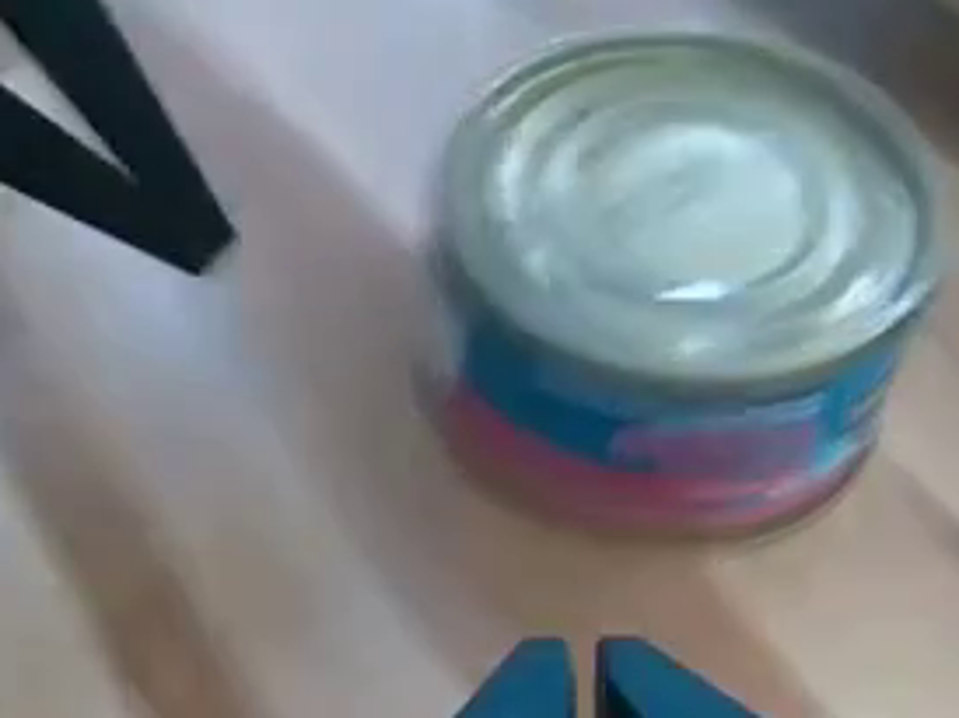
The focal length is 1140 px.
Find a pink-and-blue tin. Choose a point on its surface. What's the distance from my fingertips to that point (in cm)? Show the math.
Where the fingertips would meet: pixel (593, 682), depth ≈ 10.9 cm
Pink-and-blue tin: pixel (680, 274), depth ≈ 16.9 cm
Forward = object depth − fingertip depth = 16.9 − 10.9 = 6.0 cm
Right of the fingertips ≈ 1.9 cm
Down from the fingertips ≈ -5.0 cm
Distance = √(forward² + right² + down²) = √(6.0² + 1.9² + (-5.0)²) = 8.0 cm
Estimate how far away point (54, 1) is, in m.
0.133
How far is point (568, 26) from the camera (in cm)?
27.0
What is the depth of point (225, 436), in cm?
20.2
